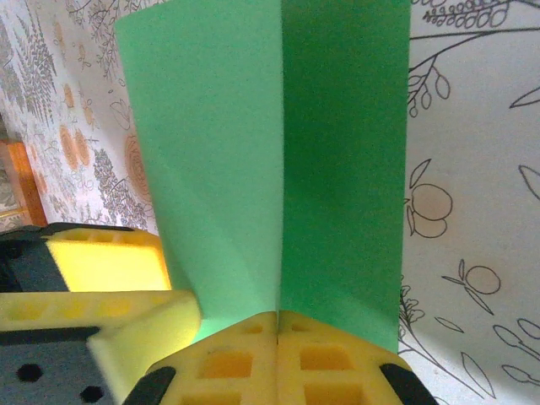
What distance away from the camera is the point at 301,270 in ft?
0.34

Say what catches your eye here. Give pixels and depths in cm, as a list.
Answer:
- sheet [278, 152]: 9.0 cm

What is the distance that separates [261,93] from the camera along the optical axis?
88 millimetres

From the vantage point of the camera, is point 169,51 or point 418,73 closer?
point 418,73

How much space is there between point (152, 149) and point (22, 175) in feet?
1.49

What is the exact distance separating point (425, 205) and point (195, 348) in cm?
6.2

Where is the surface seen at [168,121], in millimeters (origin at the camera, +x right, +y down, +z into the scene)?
(-35, -27, 109)

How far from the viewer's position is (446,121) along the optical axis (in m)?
0.07

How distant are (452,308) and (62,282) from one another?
15.3 cm

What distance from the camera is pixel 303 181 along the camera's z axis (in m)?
0.09

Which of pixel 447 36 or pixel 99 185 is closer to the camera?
pixel 447 36

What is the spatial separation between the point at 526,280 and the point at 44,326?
4.72 inches

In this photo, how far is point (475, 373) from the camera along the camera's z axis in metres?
0.08

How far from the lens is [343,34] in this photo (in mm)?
77

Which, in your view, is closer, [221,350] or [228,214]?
[221,350]

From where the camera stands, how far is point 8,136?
53.3 centimetres

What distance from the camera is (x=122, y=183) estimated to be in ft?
0.71

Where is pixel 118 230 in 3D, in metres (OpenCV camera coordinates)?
(-0.076, 0.014, 0.163)
